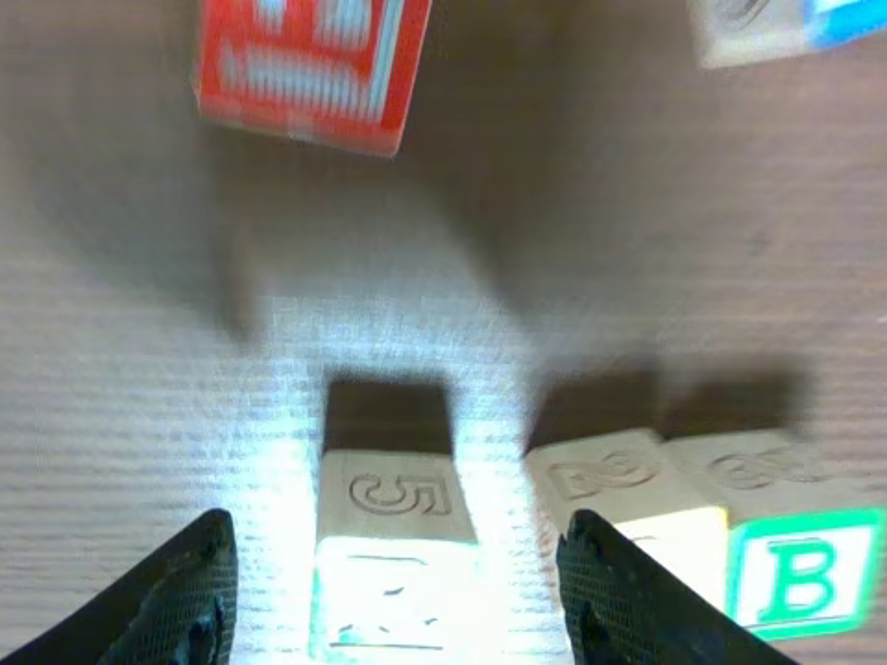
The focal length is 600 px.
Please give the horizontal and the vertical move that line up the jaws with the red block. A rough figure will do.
0 inches left, then 3 inches up
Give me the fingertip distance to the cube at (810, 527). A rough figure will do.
3 inches
